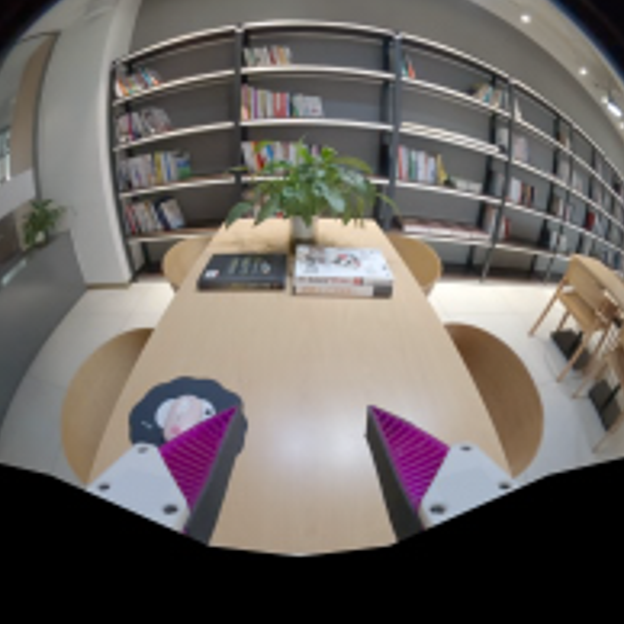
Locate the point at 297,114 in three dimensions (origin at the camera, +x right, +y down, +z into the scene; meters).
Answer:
(-0.090, -1.436, 1.677)

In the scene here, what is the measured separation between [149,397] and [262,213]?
0.57 m

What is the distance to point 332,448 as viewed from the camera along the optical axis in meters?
0.40

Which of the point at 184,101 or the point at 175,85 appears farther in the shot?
the point at 184,101

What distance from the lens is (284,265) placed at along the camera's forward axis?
816 mm

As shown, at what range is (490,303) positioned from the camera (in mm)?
2158

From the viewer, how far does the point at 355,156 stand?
200.5 cm

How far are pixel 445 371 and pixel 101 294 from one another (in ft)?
9.08

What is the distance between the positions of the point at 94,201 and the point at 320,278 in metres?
2.21

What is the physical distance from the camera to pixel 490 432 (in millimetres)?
406

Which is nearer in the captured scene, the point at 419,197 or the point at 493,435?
the point at 493,435

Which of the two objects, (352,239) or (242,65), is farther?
(242,65)

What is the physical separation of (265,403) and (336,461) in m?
0.16

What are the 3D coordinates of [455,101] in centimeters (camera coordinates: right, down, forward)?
(125.9, -177.3, 162.8)

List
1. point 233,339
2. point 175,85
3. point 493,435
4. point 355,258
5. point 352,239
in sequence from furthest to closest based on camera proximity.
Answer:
1. point 175,85
2. point 352,239
3. point 355,258
4. point 233,339
5. point 493,435

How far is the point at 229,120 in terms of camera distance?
1766 millimetres

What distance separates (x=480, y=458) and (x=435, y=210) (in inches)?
105.39

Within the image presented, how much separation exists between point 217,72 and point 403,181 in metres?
1.62

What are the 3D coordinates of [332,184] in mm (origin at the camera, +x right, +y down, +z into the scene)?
(67, -384, 793)

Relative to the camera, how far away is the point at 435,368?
54.4 cm

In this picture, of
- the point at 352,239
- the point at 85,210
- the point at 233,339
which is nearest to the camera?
the point at 233,339

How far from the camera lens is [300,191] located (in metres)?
0.74

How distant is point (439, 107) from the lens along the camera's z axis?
1.71 metres
